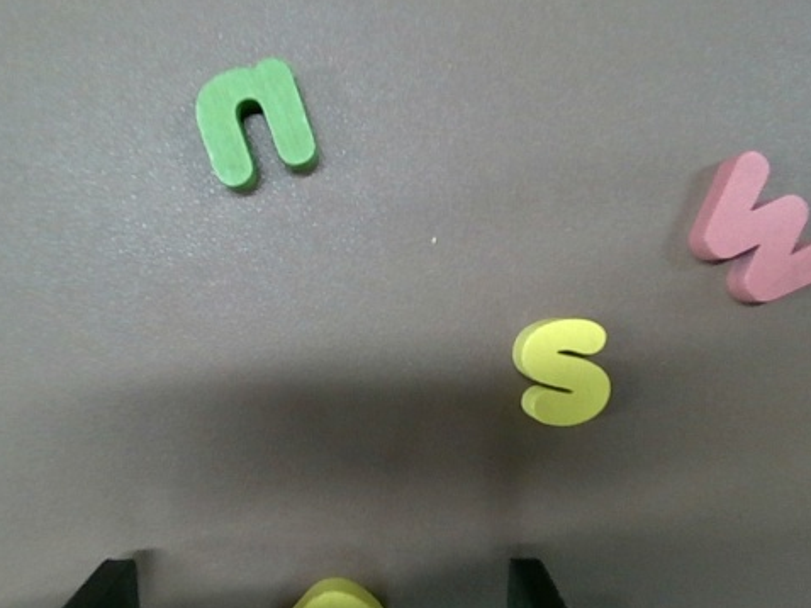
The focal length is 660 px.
How far is the fingertip position from the teal letter at (245, 90)?
=> 4.6 in
